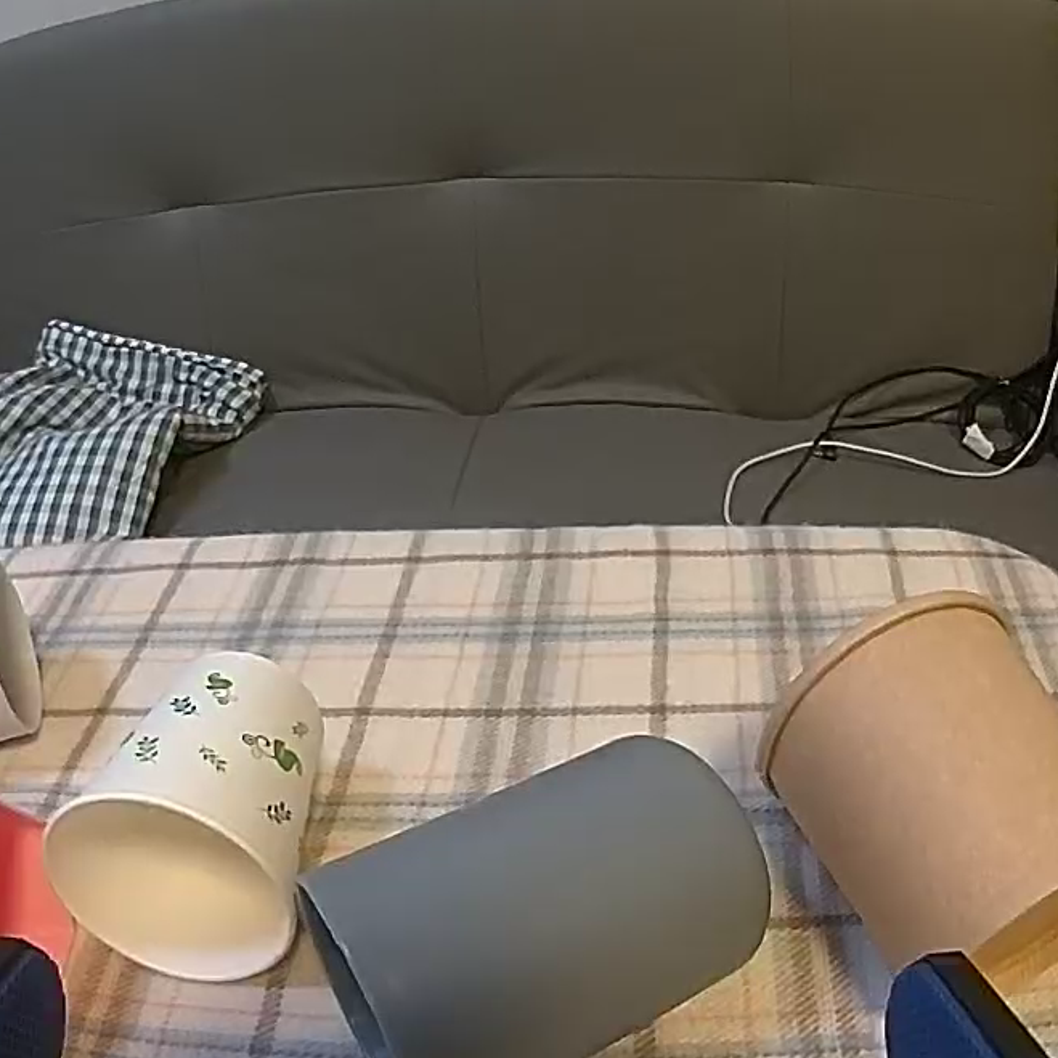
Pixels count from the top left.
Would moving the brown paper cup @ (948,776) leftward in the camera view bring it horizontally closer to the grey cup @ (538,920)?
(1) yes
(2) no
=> 1
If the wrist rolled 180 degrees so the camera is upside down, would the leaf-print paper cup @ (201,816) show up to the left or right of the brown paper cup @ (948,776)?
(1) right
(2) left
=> 1
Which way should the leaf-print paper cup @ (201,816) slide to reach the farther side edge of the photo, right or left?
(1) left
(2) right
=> 2
